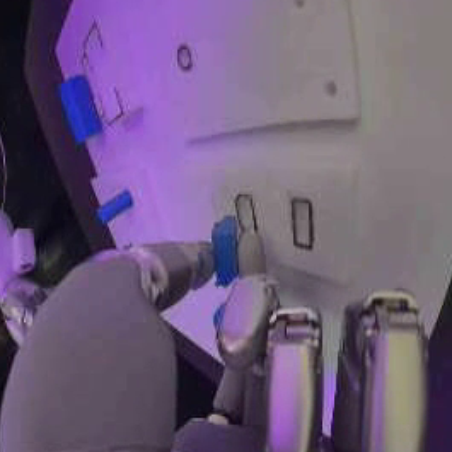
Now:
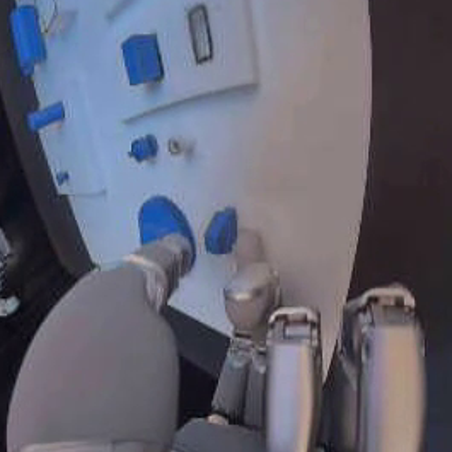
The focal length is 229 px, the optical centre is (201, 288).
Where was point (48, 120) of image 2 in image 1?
[116, 211]
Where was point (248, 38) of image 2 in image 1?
[349, 244]
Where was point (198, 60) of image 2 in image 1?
[297, 240]
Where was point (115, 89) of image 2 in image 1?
[195, 210]
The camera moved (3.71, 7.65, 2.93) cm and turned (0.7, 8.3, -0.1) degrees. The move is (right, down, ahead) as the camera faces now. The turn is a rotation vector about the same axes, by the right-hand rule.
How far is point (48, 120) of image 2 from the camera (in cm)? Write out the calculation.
Same point in image 1: (116, 211)
Lens distortion: too large to triangulate
Depth ~ 17.8 cm
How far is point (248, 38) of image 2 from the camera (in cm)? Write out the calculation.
Same point in image 1: (349, 244)
Lens distortion: too large to triangulate
Depth ~ 8.1 cm
